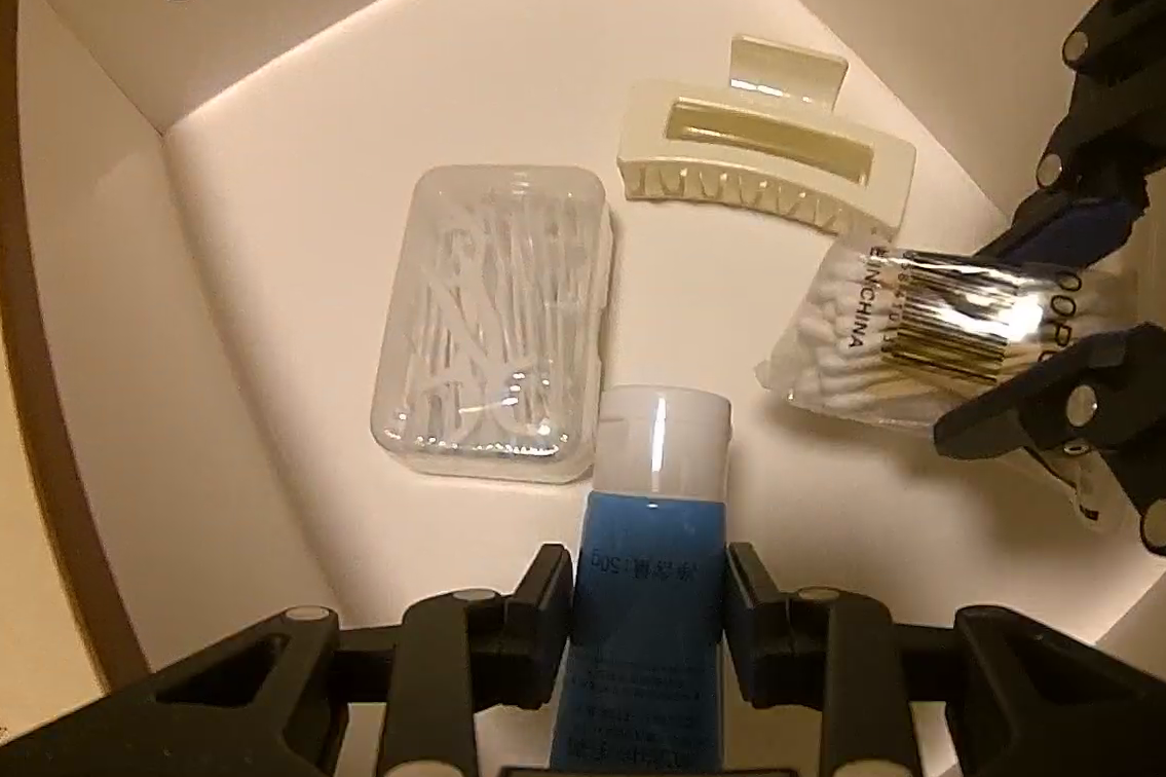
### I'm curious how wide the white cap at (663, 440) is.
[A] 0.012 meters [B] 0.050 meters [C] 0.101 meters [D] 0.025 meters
D

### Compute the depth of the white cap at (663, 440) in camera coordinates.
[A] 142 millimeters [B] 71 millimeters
A

